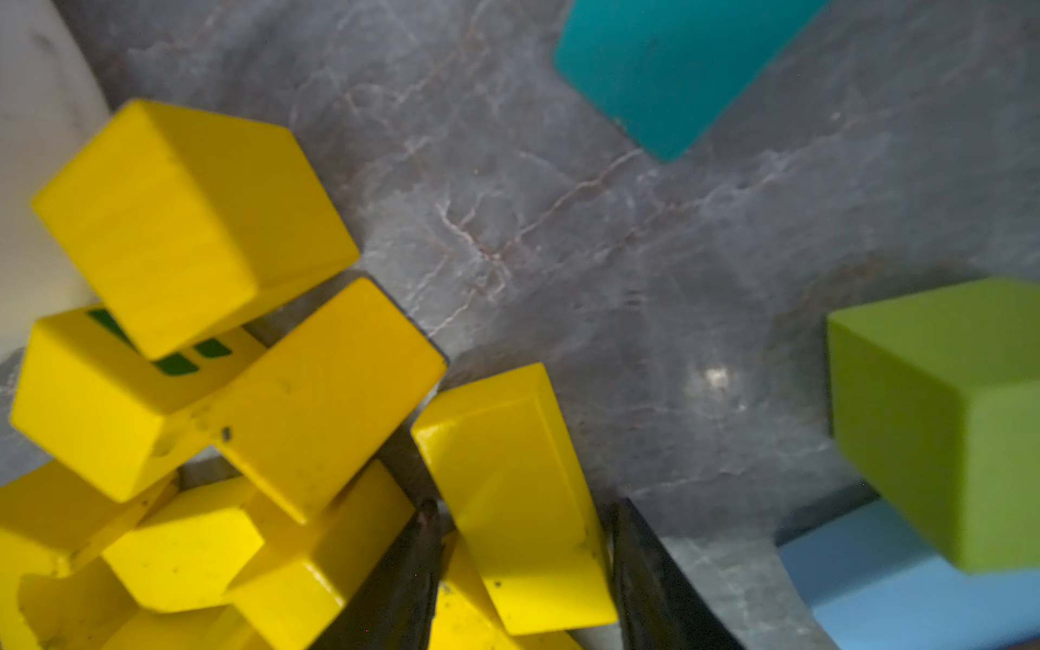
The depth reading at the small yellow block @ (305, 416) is 74 mm.
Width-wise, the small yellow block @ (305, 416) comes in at 29 mm.
